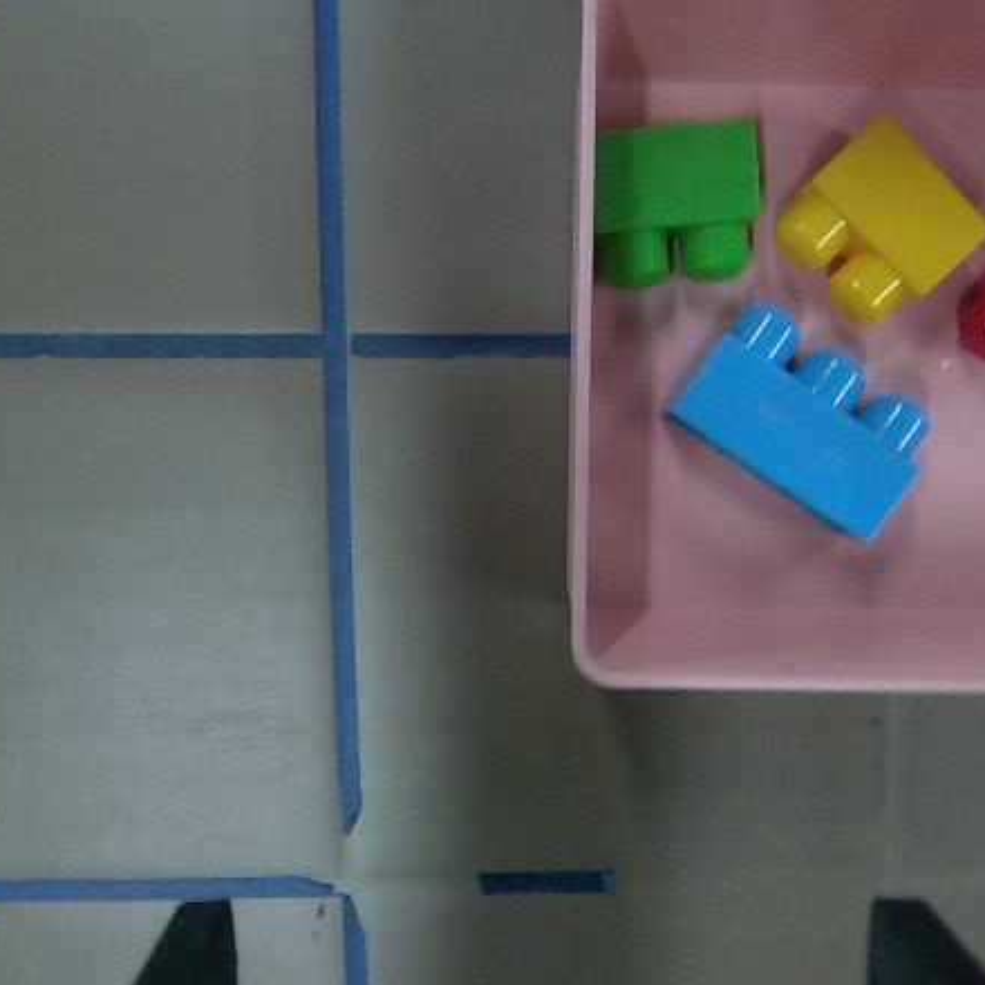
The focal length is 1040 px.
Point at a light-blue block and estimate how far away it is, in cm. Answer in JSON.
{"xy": [789, 424], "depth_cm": 40.6}
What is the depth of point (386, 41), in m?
0.418
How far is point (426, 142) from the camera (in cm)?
42.3
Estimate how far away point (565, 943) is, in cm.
46.5
